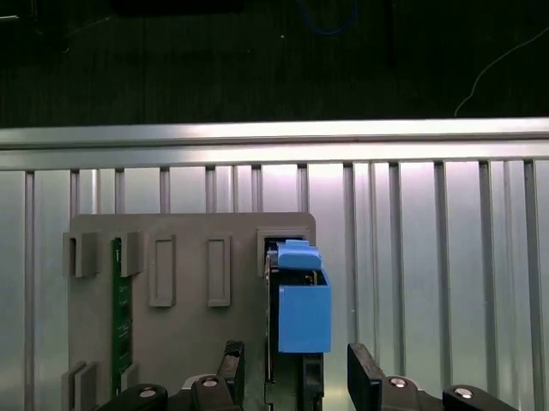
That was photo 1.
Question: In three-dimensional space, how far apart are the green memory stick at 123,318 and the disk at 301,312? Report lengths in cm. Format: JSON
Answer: {"result_cm": 19.3}

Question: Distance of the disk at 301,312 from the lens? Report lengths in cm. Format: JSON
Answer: {"result_cm": 13.2}

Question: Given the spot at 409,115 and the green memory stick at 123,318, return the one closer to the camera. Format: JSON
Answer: {"result": "green memory stick at 123,318"}

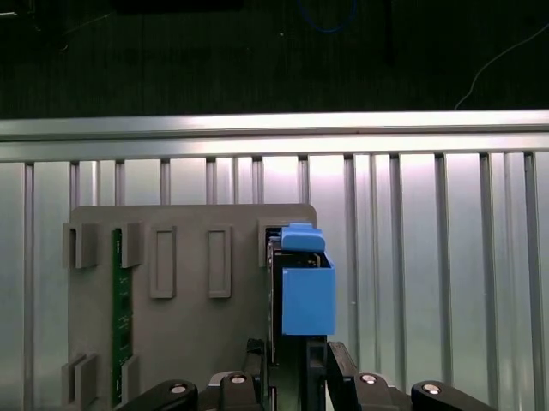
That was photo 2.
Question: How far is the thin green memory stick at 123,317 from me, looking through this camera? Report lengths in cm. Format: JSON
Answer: {"result_cm": 26.4}

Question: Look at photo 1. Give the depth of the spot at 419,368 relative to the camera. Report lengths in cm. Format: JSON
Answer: {"result_cm": 28.8}

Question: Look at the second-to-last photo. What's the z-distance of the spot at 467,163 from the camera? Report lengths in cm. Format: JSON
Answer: {"result_cm": 29.4}

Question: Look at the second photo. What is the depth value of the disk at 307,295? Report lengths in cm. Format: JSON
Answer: {"result_cm": 12.6}

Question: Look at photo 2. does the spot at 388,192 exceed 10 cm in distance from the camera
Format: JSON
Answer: {"result": true}

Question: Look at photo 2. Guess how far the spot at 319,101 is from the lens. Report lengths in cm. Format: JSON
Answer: {"result_cm": 112.2}

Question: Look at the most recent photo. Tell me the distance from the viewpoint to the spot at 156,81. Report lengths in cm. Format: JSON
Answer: {"result_cm": 112.2}

